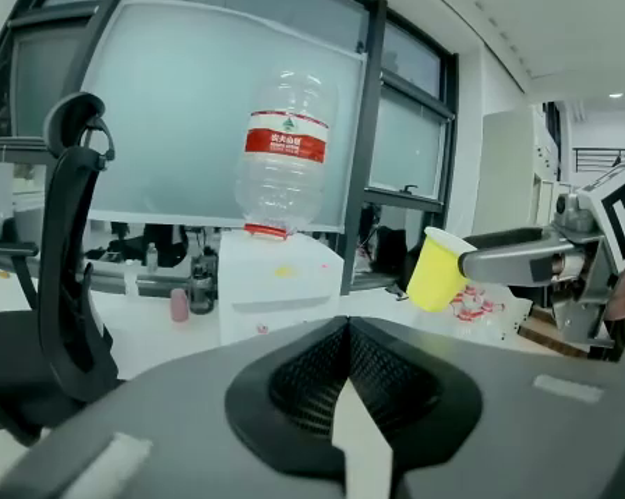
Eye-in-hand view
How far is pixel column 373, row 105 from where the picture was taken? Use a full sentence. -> Measured from the camera, pixel column 373, row 105 is 42.6 in away.
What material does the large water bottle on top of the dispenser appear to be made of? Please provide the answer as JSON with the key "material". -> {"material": "plastic"}
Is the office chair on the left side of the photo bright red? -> No, the office chair is black.
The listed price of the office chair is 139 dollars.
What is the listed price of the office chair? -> 139 dollars
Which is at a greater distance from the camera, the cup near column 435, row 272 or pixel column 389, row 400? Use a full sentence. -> Between the cup near column 435, row 272 and pixel column 389, row 400, the one lying at greater depth is the cup near column 435, row 272.
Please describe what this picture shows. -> The picture shows an indoor room seen from a gripper-mounted camera, with a water dispenser topped by a large bottle, a black office chair on the left, and a mechanical gripper holding a yellow cup on the right.
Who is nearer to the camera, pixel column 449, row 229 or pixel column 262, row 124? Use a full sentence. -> When pixel column 449, row 229 and pixel column 262, row 124 are compared by distance to the camera, the closer is pixel column 262, row 124.
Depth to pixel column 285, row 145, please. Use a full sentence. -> The distance between the lens and pixel column 285, row 145 is 17.1 in.
